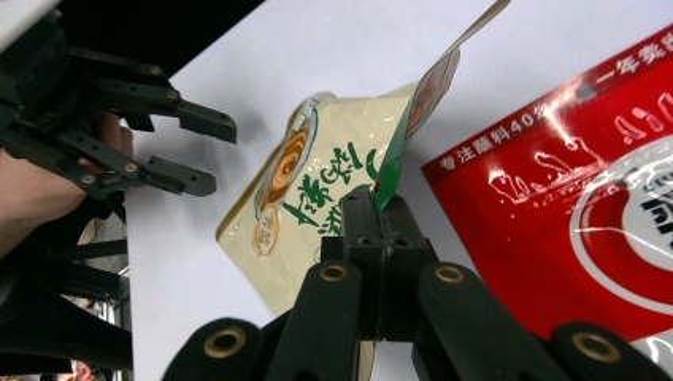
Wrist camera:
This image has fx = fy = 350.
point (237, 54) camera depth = 33.8 cm
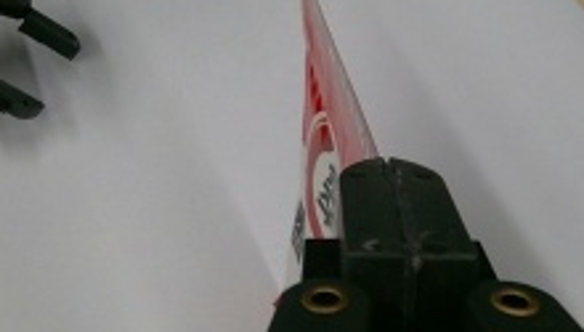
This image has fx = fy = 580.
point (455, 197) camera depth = 37.2 cm
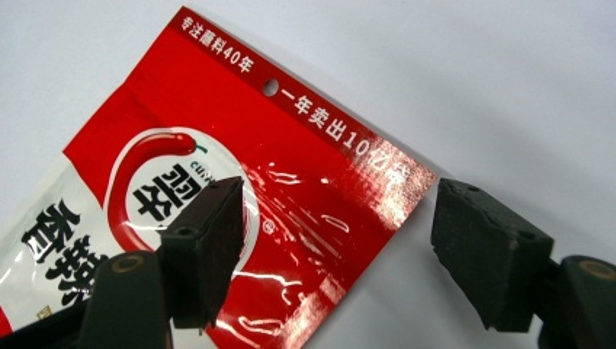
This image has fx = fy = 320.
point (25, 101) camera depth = 19.4 cm
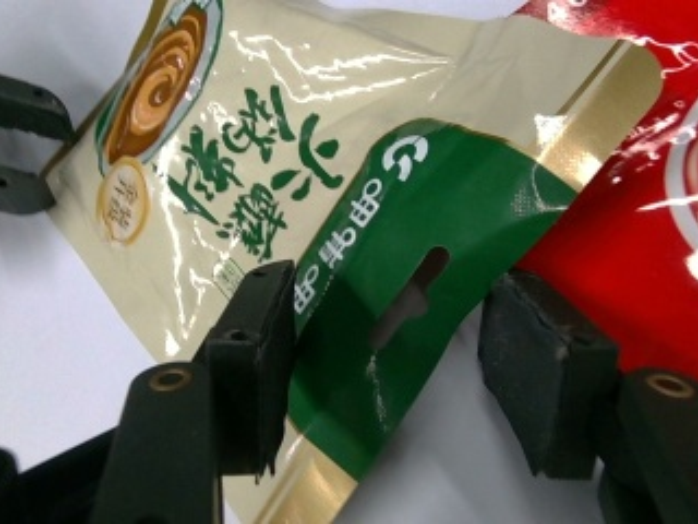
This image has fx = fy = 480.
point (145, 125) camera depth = 15.6 cm
